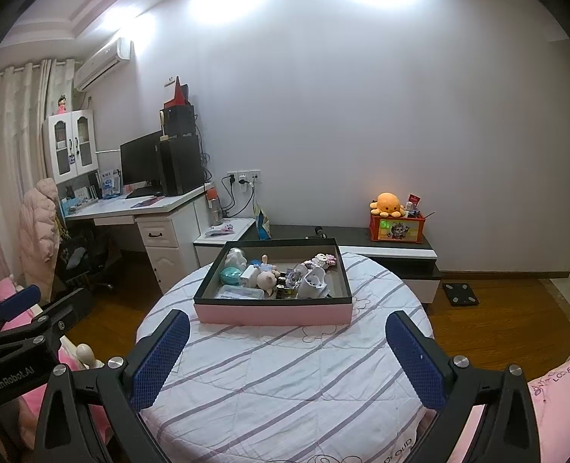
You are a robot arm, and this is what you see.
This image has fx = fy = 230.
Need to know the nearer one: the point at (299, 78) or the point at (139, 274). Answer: the point at (299, 78)
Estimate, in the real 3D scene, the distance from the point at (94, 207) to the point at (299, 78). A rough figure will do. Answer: 6 feet
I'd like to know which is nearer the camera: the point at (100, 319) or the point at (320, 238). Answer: the point at (320, 238)
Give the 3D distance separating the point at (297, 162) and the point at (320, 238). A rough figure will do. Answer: 3 feet
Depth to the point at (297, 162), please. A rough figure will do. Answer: 5 feet
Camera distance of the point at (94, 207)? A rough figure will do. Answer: 5 feet
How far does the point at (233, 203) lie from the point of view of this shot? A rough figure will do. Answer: 5 feet
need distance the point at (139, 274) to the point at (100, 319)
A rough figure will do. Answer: 2 feet
